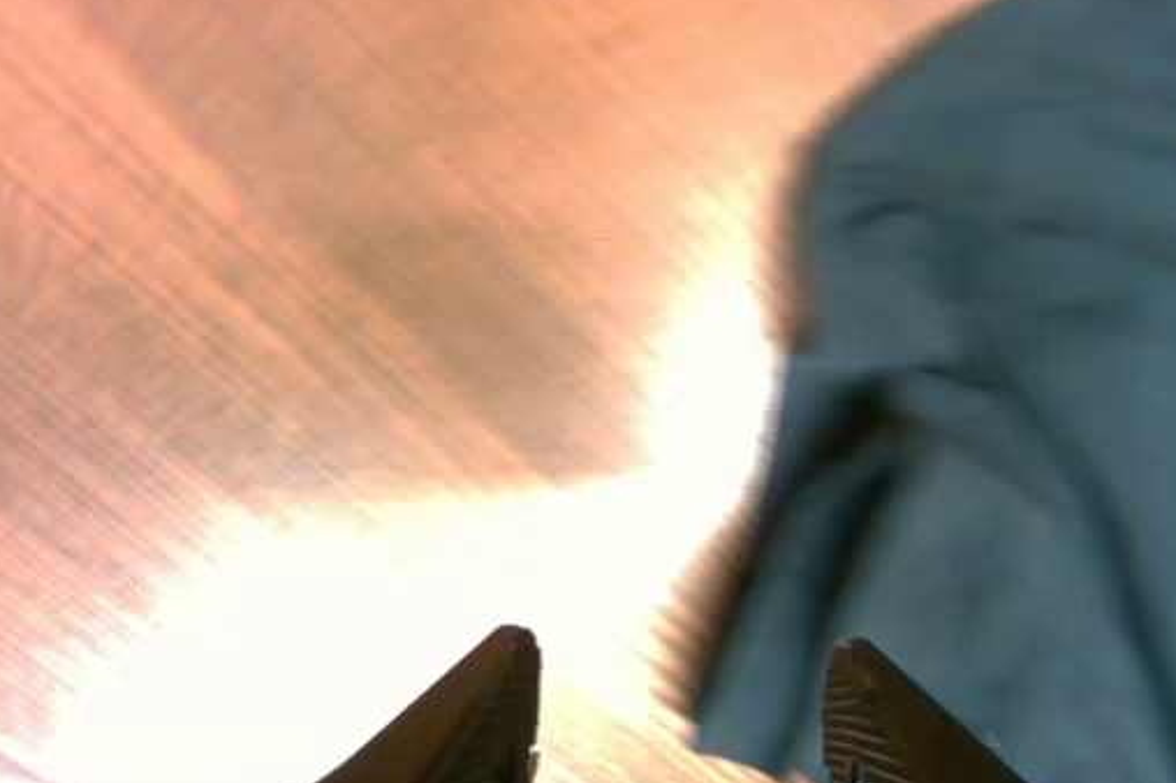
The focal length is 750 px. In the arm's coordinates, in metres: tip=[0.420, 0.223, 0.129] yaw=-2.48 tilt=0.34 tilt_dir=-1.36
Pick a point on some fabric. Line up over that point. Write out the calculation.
Fabric: at (1093, 494)
Spot straight below the gripper: (615, 450)
Offset right in the picture ≈ 0.158 m
Offset up in the picture ≈ -0.018 m
Picture right, in the arm's axes = (cos(yaw), sin(yaw)) = (cos(-2.48), sin(-2.48)) = (-0.789, -0.614)
Picture up, in the arm's axes = (-sin(yaw), cos(yaw)) = (0.614, -0.789)
Move = offset right × picture right + offset up × picture up = 0.158 × (-0.789, -0.614) + (-0.018) × (0.614, -0.789) = (-0.136, -0.083) m
Target = tip + move = (0.420, 0.223) + (-0.136, -0.083) = (0.284, 0.140) m
Length of the move = √((-0.136)² + (-0.083)²) = 0.159 m
Lined up before the move (within 0.02 m)? 0.159 ≥ 0.02, so no
